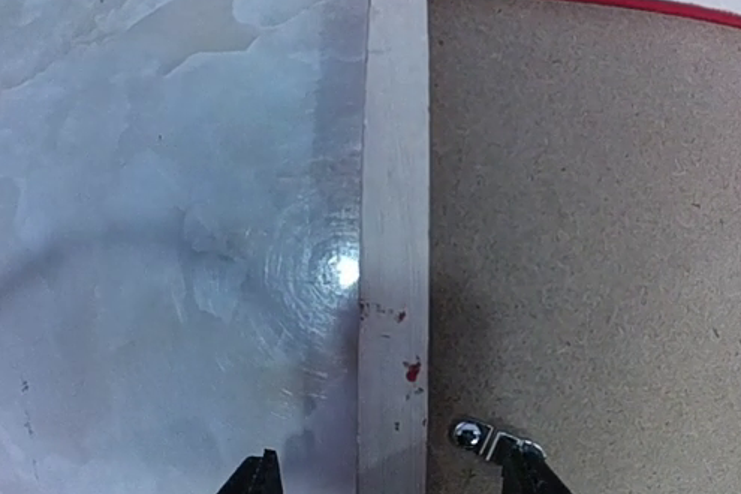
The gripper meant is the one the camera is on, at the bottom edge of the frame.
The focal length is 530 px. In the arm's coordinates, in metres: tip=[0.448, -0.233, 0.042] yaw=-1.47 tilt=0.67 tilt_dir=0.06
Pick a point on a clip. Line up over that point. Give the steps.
Clip: at (493, 440)
Spot straight below the gripper: (388, 461)
Gap right in the picture ≈ 0.025 m
Gap up in the picture ≈ 0.002 m
Picture right, in the arm's axes = (cos(yaw), sin(yaw)) = (cos(-1.47), sin(-1.47)) = (0.101, -0.995)
Picture up, in the arm's axes = (-sin(yaw), cos(yaw)) = (0.995, 0.101)
Move = gap right · picture right + gap up · picture up = 0.025 · (0.101, -0.995) + 0.002 · (0.995, 0.101) = (0.005, -0.025) m
New position = tip + move = (0.448, -0.233) + (0.005, -0.025) = (0.453, -0.258) m
Distance to move = √(0.005² + (-0.025)²) = 0.025 m
Lined up already (within 0.02 m)? 0.025 ≥ 0.02, so no
